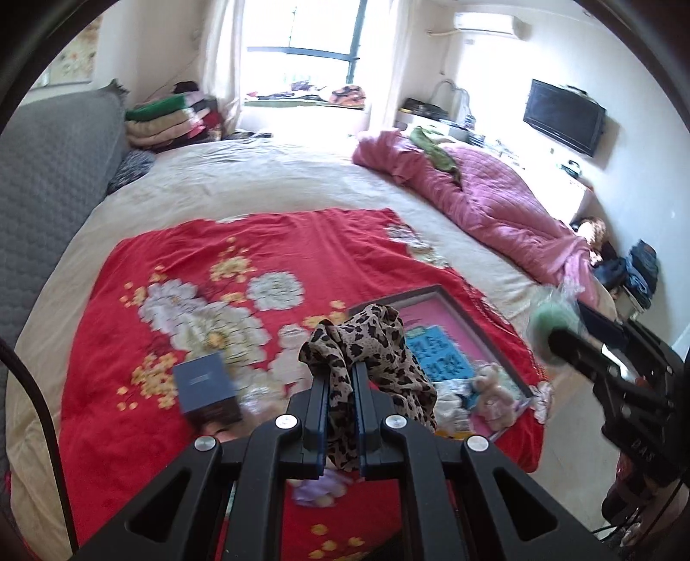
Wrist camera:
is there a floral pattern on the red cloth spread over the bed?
yes, the red cloth has flowers on it.
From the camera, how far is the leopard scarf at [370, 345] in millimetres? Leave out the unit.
121
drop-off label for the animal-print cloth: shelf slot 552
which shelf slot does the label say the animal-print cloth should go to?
it should go to shelf slot 552.
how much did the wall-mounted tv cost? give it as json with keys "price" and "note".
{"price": null, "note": "can't tell the price from the photo"}
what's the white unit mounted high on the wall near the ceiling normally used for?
cooling or heating the room
